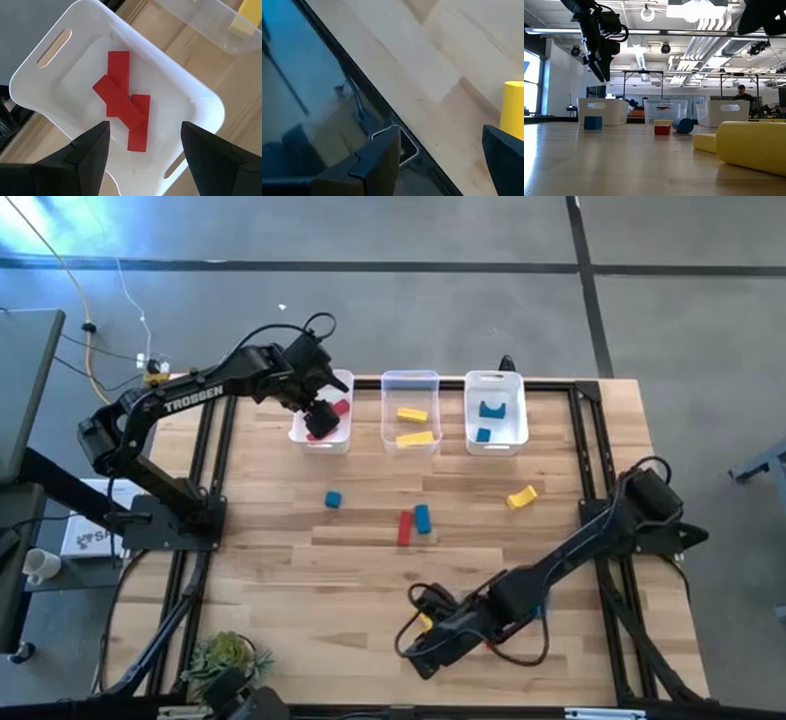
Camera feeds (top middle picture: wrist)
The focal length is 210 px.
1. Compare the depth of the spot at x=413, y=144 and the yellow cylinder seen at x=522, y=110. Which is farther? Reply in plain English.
Of the two, the spot at x=413, y=144 and the yellow cylinder seen at x=522, y=110, the farther is the spot at x=413, y=144.
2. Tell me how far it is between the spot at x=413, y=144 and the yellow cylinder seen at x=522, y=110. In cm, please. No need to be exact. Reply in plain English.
Measured in 3D, the distance from the spot at x=413, y=144 to the yellow cylinder seen at x=522, y=110 is 13 cm.
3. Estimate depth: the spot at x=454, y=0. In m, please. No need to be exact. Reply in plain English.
The estimated depth of the spot at x=454, y=0 from the camera is 0.19 m.
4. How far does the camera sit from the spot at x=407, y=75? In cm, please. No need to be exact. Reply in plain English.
The spot at x=407, y=75 has a depth from the camera of 24 cm.
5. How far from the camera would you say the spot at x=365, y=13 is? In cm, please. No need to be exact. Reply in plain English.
The depth of the spot at x=365, y=13 is 27 cm.
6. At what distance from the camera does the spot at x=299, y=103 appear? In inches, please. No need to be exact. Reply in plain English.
Relative to the camera, the spot at x=299, y=103 sits at a depth of 16 in.
